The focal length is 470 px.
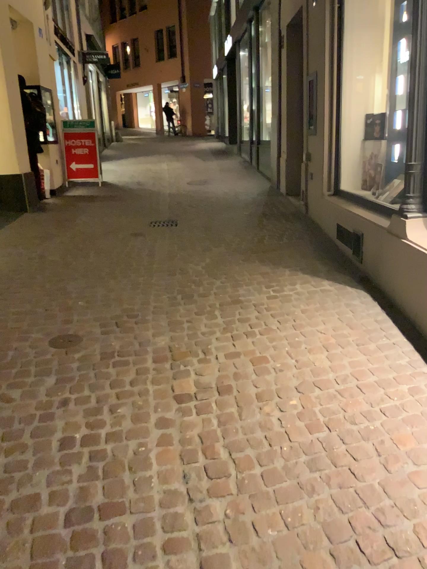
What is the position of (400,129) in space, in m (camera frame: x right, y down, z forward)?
(1.63, -1.29, 4.10)

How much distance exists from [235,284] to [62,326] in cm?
138

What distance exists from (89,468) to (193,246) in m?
3.17

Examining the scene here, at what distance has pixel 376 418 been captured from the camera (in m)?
2.12

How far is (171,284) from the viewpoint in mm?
3898

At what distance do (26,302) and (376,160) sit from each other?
333cm

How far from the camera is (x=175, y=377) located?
2564mm

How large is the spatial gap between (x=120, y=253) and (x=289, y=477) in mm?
3312

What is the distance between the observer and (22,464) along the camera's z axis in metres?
1.93

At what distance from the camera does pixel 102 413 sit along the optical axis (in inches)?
89.2

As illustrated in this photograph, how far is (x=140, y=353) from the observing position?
9.27ft

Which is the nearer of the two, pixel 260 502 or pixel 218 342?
pixel 260 502

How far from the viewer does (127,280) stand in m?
4.03

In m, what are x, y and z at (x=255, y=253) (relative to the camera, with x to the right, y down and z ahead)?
(0.41, -0.24, 4.54)

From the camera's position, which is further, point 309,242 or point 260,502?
point 309,242

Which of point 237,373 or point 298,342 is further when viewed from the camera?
point 298,342

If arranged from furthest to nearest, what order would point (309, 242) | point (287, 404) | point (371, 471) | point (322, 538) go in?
point (309, 242), point (287, 404), point (371, 471), point (322, 538)

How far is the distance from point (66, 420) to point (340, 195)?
3350mm

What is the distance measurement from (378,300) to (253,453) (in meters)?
1.77

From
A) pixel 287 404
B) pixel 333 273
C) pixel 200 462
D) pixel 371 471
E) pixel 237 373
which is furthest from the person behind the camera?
pixel 333 273

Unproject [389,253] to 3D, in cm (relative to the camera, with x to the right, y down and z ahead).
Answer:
(119, -17, 318)

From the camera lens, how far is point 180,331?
309 cm

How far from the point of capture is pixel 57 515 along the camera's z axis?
169 cm
